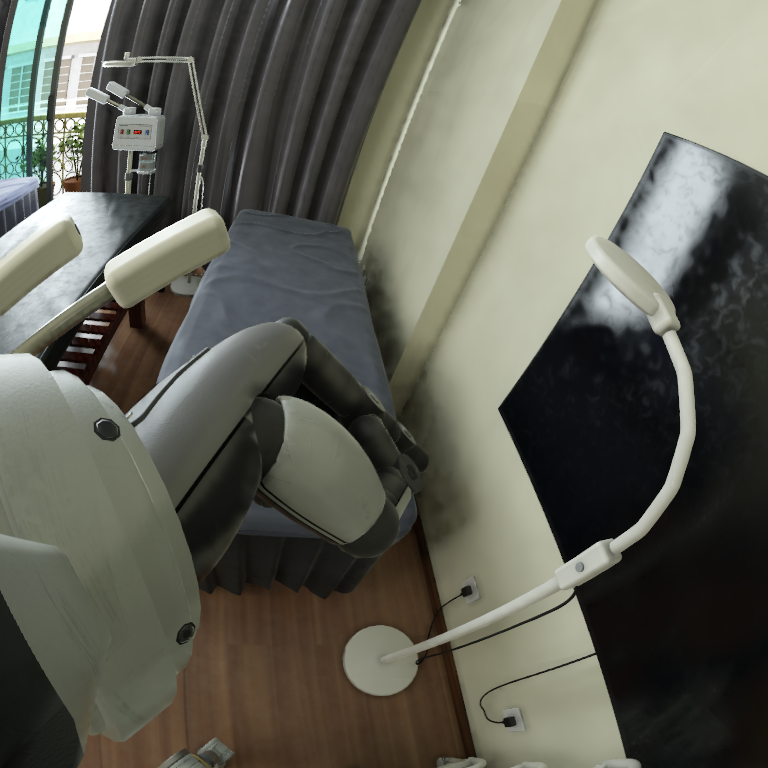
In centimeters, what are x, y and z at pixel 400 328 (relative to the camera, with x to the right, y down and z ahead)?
(7.6, -25.7, 172.2)

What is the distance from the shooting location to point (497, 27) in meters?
1.041

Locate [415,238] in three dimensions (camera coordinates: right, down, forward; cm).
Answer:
(14.9, -68.9, 168.1)

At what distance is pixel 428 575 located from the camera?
1.389 m

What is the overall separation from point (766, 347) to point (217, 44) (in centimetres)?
268.9

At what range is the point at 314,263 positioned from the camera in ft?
5.229

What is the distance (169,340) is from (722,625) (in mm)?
2467

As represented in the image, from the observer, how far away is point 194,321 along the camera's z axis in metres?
1.059

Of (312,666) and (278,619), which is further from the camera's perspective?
(278,619)

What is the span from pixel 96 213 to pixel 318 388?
6.703 feet

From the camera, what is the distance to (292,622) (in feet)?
3.666

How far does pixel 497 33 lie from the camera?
41.07 inches

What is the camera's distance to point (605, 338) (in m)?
0.720

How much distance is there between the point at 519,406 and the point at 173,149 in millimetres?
2478

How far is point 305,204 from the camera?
2.268m

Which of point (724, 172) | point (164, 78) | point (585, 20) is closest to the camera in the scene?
point (724, 172)

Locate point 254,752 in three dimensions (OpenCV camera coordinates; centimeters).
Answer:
(-40.7, 115.9, 71.8)

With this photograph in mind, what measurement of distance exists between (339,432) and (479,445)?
1215mm

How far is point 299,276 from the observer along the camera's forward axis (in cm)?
146.4

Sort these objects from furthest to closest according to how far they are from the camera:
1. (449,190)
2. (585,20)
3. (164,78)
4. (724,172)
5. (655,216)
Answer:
1. (164,78)
2. (449,190)
3. (585,20)
4. (655,216)
5. (724,172)

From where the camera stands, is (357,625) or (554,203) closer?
(554,203)

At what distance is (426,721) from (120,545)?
151.2 cm

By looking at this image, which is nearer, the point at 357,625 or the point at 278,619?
the point at 278,619
